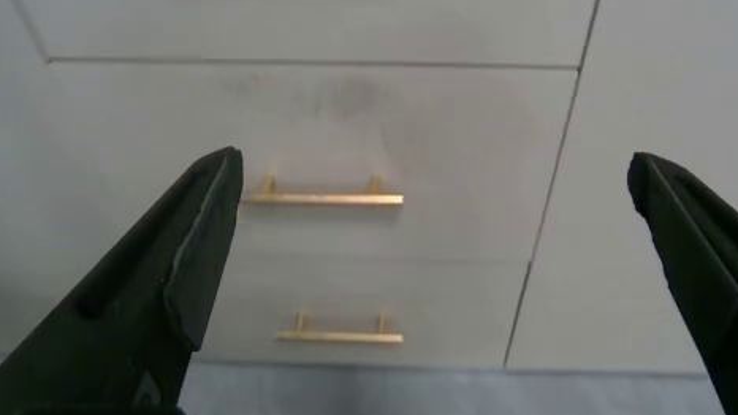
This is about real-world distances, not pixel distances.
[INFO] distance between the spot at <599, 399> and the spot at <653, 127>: 432 millimeters
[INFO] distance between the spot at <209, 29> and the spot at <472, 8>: 178 millimeters
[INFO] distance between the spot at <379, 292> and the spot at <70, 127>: 341 millimeters
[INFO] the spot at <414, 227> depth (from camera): 505 millimeters
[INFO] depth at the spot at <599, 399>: 679 millimeters
